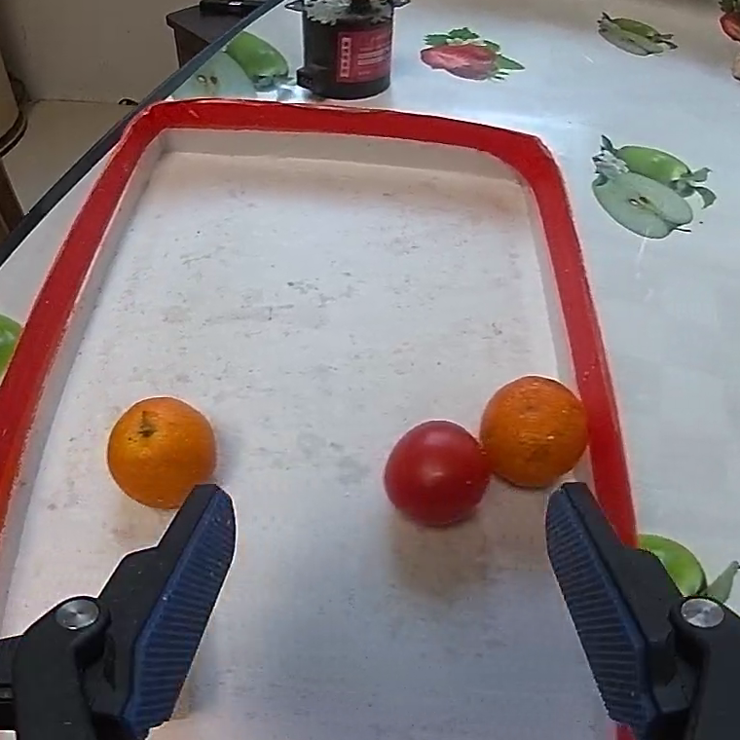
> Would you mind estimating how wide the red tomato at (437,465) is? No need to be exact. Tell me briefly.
The red tomato at (437,465) is approximately 32 millimetres in width.
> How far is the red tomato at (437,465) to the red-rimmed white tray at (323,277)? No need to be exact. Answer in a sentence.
The vector from the red tomato at (437,465) to the red-rimmed white tray at (323,277) has a length of 108 millimetres.
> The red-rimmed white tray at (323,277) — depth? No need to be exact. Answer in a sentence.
From the lens, the red-rimmed white tray at (323,277) is about 253 millimetres away.
